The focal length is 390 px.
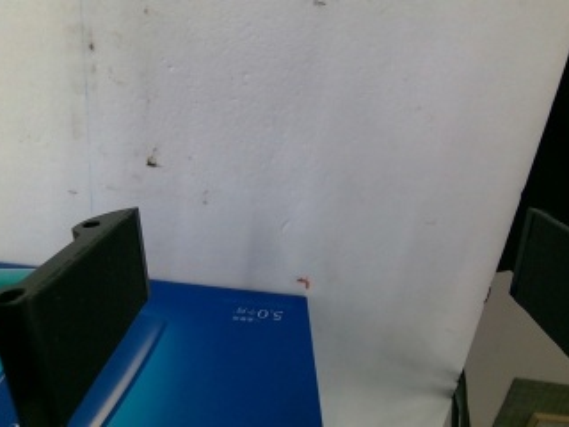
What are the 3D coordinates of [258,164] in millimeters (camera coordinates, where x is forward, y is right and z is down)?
(258, -17, -33)

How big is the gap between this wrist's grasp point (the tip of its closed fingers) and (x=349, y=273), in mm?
181

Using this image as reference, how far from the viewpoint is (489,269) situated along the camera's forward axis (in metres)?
0.289

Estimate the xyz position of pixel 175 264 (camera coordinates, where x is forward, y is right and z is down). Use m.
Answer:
(0.281, -0.079, 0.037)

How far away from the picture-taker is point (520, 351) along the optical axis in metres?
1.170

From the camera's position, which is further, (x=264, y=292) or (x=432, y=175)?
(x=264, y=292)

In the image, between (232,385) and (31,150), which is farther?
(31,150)

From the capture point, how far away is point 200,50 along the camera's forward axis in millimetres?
235

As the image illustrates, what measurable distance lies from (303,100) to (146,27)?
102mm

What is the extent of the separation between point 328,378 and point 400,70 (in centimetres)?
24.2

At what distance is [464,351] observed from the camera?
1.029 feet

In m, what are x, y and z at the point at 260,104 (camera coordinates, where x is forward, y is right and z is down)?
(0.246, -0.015, -0.069)

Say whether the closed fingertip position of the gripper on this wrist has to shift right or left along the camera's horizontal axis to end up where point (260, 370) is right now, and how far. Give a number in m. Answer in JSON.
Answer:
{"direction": "left", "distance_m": 0.026}

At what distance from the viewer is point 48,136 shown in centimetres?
24.9

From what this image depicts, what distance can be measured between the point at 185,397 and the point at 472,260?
0.220m

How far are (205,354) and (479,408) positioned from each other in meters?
1.356

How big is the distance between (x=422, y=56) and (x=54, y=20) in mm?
221

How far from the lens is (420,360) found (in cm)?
31.5

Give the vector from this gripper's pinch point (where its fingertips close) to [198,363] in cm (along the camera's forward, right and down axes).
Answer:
(9.7, -5.9, 7.4)

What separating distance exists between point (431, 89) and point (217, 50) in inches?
5.37

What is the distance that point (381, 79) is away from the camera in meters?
0.242

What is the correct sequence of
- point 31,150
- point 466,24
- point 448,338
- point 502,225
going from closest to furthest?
point 466,24 < point 31,150 < point 502,225 < point 448,338

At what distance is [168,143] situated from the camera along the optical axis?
0.253m

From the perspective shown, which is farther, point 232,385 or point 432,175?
point 432,175

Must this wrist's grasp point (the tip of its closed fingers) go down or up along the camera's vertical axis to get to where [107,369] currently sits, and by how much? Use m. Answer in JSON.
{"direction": "down", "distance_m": 0.071}

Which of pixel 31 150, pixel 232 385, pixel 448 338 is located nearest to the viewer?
pixel 232 385

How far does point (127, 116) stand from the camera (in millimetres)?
246
